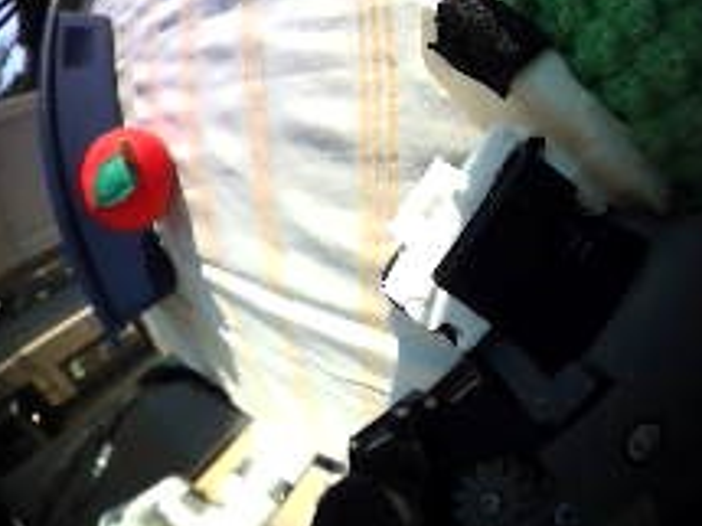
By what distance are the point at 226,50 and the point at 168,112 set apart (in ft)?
0.277

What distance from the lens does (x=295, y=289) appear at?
155mm

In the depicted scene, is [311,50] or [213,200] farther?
[213,200]

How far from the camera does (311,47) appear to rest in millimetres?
79

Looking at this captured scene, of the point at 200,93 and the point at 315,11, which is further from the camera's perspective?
the point at 200,93

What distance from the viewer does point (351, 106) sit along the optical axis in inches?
3.42

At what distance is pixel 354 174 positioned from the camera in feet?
0.333

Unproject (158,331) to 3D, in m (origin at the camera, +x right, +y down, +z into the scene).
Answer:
(-0.440, 0.181, 0.485)

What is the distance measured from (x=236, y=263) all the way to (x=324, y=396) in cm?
13.7

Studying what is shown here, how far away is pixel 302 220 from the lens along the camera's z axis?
0.414 ft

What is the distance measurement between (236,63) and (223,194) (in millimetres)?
81

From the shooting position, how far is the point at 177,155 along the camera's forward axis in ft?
0.499

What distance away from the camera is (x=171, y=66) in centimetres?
11.6

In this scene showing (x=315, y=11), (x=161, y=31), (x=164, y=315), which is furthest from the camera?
(x=164, y=315)

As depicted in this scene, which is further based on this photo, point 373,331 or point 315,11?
point 373,331

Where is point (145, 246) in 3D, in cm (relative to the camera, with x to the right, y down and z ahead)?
(-21.0, -0.7, 20.8)

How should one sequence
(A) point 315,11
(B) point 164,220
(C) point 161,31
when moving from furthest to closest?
(B) point 164,220, (C) point 161,31, (A) point 315,11

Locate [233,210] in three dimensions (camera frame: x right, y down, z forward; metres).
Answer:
(-0.076, -0.031, 0.148)

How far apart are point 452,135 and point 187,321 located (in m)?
0.365

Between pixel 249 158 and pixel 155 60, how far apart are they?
144mm

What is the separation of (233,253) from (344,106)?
0.129 meters

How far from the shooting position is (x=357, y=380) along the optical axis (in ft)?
0.572

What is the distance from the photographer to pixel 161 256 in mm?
225
